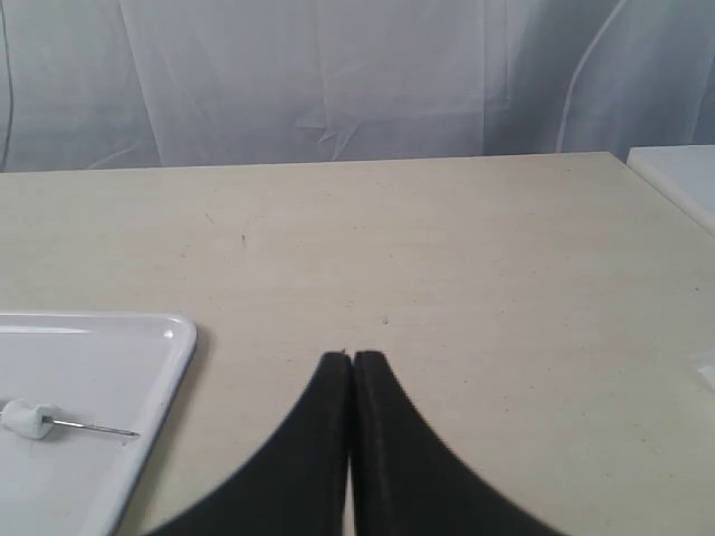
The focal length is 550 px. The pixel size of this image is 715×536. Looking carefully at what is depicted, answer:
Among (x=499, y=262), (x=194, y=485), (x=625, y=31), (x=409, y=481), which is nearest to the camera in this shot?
(x=409, y=481)

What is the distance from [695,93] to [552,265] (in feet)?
1.423

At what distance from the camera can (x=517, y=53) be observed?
0.718 m

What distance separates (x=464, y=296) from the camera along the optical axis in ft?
1.466

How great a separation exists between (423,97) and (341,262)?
0.354 meters

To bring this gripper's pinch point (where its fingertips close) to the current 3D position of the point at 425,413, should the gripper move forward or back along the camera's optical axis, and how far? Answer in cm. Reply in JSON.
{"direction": "forward", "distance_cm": 22.5}

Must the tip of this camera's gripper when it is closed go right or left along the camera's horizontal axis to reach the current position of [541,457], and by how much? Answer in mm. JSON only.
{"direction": "right", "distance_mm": 107}

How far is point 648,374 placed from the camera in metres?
0.371

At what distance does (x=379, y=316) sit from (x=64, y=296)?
0.259 m

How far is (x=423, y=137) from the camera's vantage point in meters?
0.781

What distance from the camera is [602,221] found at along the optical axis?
54.6 centimetres

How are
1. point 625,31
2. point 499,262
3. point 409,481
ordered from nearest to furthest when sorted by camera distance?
point 409,481
point 499,262
point 625,31

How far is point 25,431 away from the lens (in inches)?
13.19

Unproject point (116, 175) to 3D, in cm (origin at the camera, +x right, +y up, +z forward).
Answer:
(-28.4, 8.1, 65.9)

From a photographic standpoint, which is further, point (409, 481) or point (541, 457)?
point (541, 457)

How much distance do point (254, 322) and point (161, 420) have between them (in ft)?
0.344

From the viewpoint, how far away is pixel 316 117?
2.533ft

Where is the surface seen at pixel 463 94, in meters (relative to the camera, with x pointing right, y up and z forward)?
(0.145, 0.203, 0.748)

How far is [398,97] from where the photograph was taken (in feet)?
2.471

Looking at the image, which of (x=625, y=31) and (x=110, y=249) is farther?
(x=625, y=31)

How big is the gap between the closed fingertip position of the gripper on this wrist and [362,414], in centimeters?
3.0

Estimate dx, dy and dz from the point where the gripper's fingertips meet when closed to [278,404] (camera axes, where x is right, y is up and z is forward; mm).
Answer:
(-49, -71, 233)

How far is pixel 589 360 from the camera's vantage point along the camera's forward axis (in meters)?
0.383

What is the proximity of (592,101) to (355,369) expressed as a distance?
74.5 centimetres

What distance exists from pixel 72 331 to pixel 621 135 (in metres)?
0.712

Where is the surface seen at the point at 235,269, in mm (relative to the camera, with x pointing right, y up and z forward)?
(-106, -23, 485)

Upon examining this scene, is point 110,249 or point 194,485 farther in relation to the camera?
point 110,249
